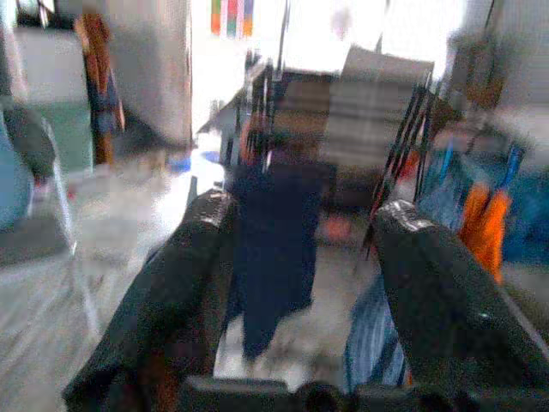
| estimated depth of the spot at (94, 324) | 102.9 centimetres |
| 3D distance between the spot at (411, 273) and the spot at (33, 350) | 130.8 centimetres |
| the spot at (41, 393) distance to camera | 92.9 centimetres |
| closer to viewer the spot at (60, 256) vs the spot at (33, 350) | the spot at (60, 256) |
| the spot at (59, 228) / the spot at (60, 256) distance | 14.1 centimetres |
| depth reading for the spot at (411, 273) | 7.6 centimetres |
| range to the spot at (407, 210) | 9.4 centimetres |
